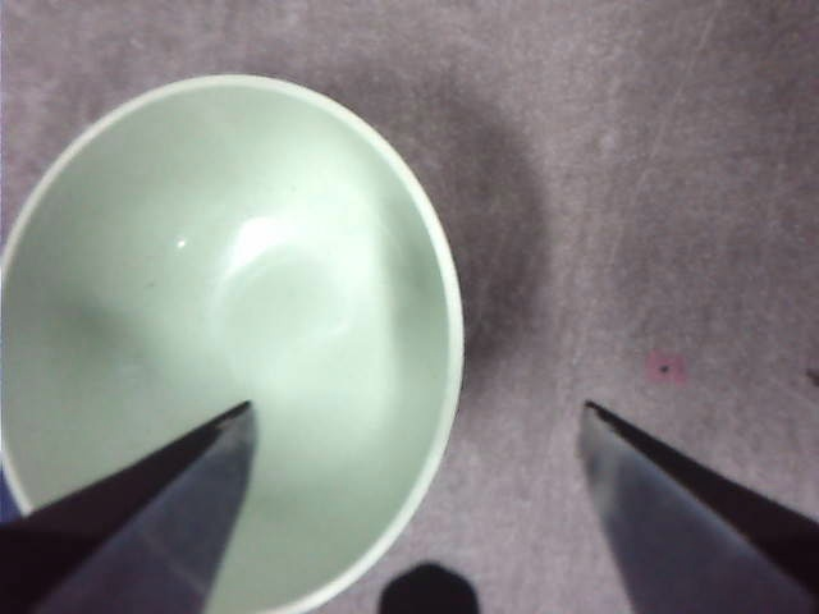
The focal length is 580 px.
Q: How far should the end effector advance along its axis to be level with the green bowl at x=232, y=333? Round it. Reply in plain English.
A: Around 8 centimeters forward.
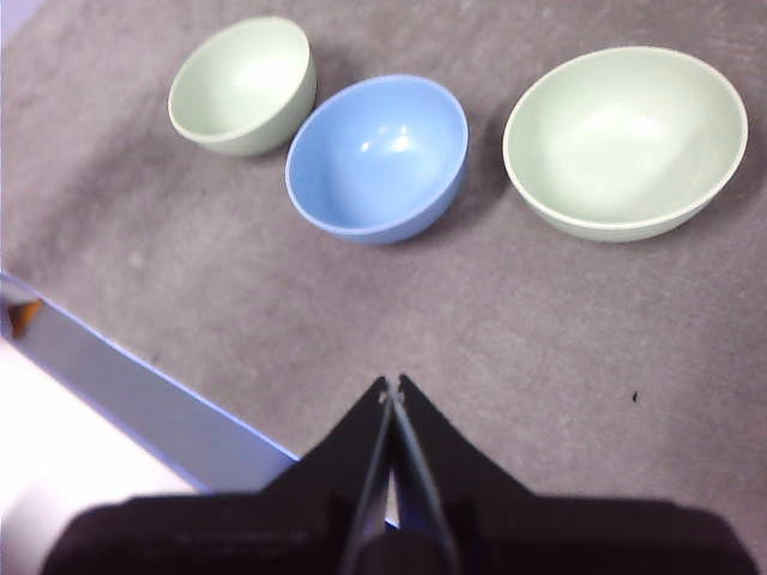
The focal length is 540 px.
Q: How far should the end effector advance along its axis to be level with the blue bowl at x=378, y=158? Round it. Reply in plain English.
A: Around 34 centimeters forward.
